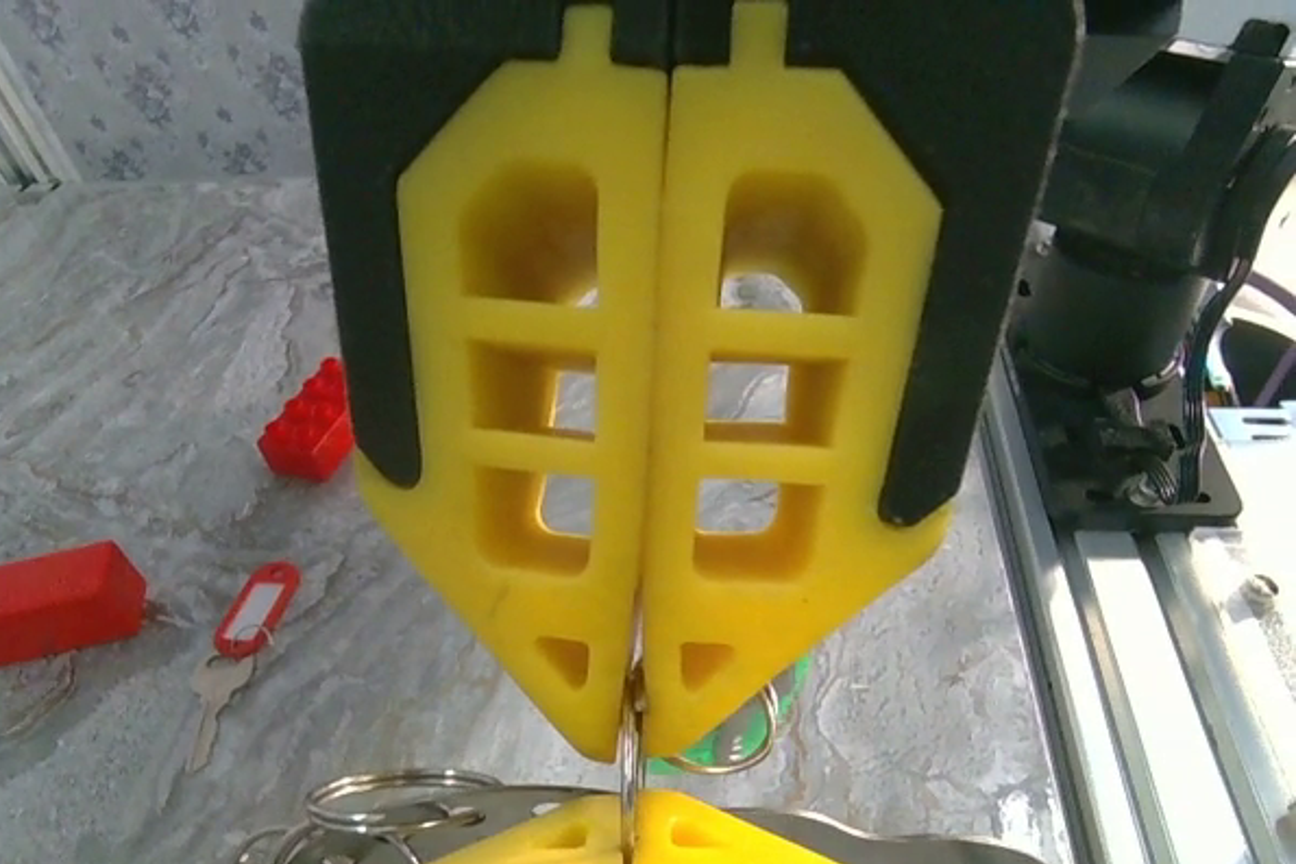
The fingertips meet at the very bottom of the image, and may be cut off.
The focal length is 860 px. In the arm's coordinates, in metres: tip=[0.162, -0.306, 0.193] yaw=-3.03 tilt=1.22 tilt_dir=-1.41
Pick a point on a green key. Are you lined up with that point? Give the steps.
Green key: at (739, 747)
Going straight down, the gripper lands at: (621, 845)
Error right in the picture ≈ 0.020 m
Error up in the picture ≈ 0.105 m
Picture right, in the arm's axes = (cos(yaw), sin(yaw)) = (cos(-3.03), sin(-3.03)) = (-0.994, -0.111)
Picture up, in the arm's axes = (-sin(yaw), cos(yaw)) = (0.111, -0.994)
Move = error right × picture right + error up × picture up = 0.020 × (-0.994, -0.111) + 0.105 × (0.111, -0.994) = (-0.008, -0.107) m
Target = tip + move = (0.162, -0.306) + (-0.008, -0.107) = (0.154, -0.413) m
Length of the move = √((-0.008)² + (-0.107)²) = 0.107 m
Lined up (within 0.02 m)? 0.107 ≥ 0.02, so no
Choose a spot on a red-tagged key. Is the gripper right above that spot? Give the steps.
Red-tagged key: at (253, 612)
Going straight down, the gripper lands at: (621, 845)
Error right in the picture ≈ -0.170 m
Error up in the picture ≈ 0.174 m
Picture right, in the arm's axes = (cos(yaw), sin(yaw)) = (cos(-3.03), sin(-3.03)) = (-0.994, -0.111)
Picture up, in the arm's axes = (-sin(yaw), cos(yaw)) = (0.111, -0.994)
Move = error right × picture right + error up × picture up = -0.170 × (-0.994, -0.111) + 0.174 × (0.111, -0.994) = (0.188, -0.154) m
Target = tip + move = (0.162, -0.306) + (0.188, -0.154) = (0.350, -0.460) m
Length of the move = √(0.188² + (-0.154)²) = 0.243 m
Lined up (within 0.02 m)? 0.243 ≥ 0.02, so no
